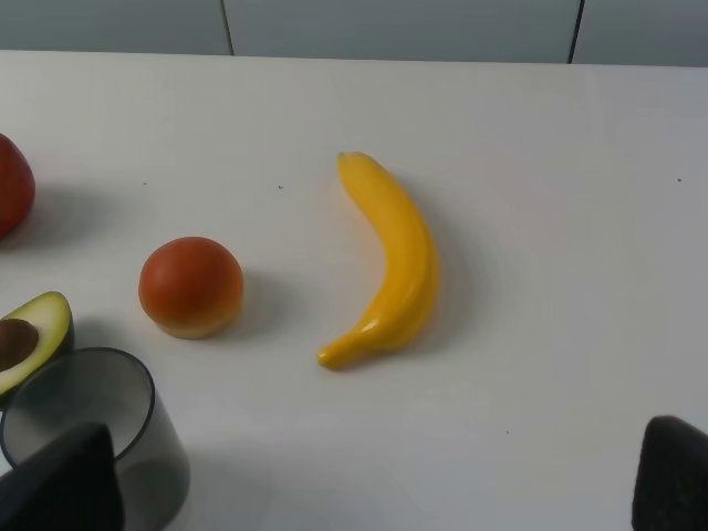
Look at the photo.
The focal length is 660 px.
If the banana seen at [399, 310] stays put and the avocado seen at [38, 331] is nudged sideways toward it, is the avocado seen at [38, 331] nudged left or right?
right
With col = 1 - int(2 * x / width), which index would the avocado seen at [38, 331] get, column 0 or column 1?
column 1
